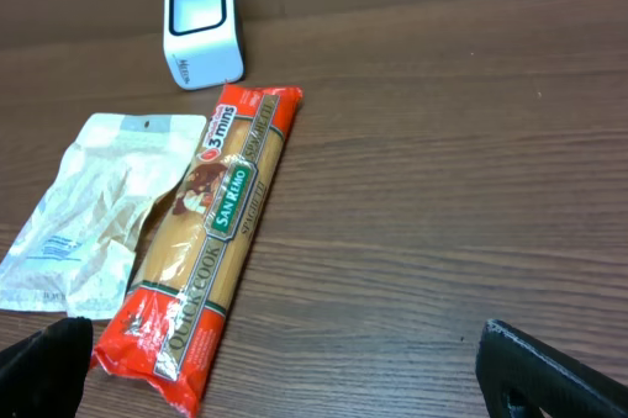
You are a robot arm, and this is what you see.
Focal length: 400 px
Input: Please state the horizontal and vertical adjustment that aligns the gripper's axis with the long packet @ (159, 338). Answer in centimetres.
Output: The in-plane displacement from the gripper axis to the long packet @ (159, 338) amounts to 8.2 centimetres to the left and 12.5 centimetres down.
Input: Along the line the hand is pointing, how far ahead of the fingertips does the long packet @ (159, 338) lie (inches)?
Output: About 5.0 inches, forward only.
